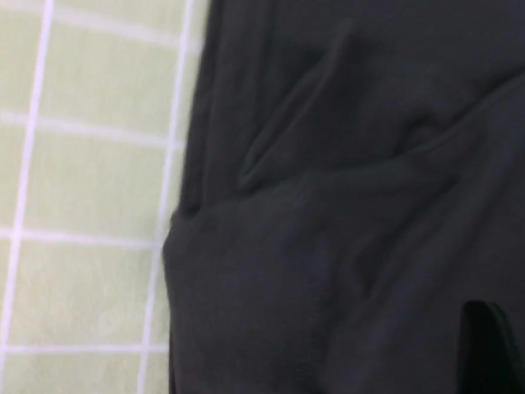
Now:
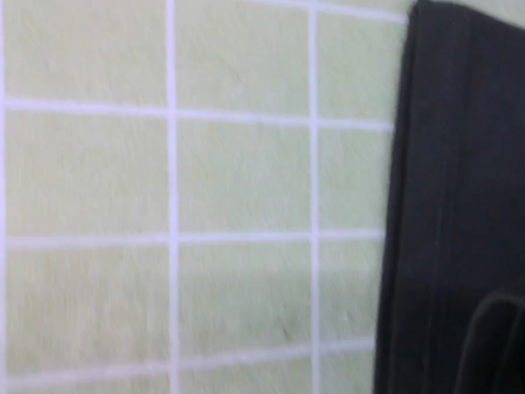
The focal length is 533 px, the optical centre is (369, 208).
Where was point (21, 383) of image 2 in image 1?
[61, 26]
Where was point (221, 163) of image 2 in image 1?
out of view
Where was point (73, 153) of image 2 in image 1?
out of view
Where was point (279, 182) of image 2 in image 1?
out of view
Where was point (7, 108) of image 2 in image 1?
out of view
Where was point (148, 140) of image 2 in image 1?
out of view
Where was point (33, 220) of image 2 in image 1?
out of view
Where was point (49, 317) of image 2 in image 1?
out of view
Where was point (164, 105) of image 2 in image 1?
out of view
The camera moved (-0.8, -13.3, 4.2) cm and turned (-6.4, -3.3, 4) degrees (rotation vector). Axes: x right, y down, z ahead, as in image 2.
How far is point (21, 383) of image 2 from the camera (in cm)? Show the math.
In image 1: (61, 26)
Lens distortion: small
Corrected for the turn = (61, 26) rotated by (6.4, 3.3, -4) degrees = (75, -15)
Parallax in y = -15 - 383 = -398 px
Pixels from centre = -15 - 208 = -223 px
Depth = (focal length * move down - pixels from centre * move ahead) / parallax = (533 * (-13.3) - (-223) * 4.2) / (-398) = (-7088.9 - (-936.6)) / (-398) = -6152.3 / (-398) = 15.5 cm
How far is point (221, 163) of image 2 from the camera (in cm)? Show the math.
In image 1: out of view, so can't triangulate
Depth by eye: about 17.7 cm
